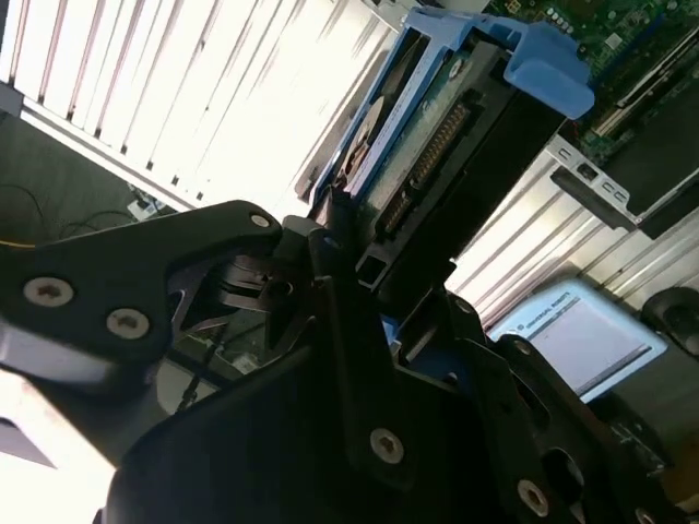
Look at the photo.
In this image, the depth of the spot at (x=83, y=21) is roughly 52.1 cm.
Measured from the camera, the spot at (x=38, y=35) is 53.5 cm away.
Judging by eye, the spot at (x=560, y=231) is 59.8 cm from the camera.
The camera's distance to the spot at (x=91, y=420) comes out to 6.2 cm.
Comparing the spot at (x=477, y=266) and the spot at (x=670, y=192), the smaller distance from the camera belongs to the spot at (x=670, y=192).
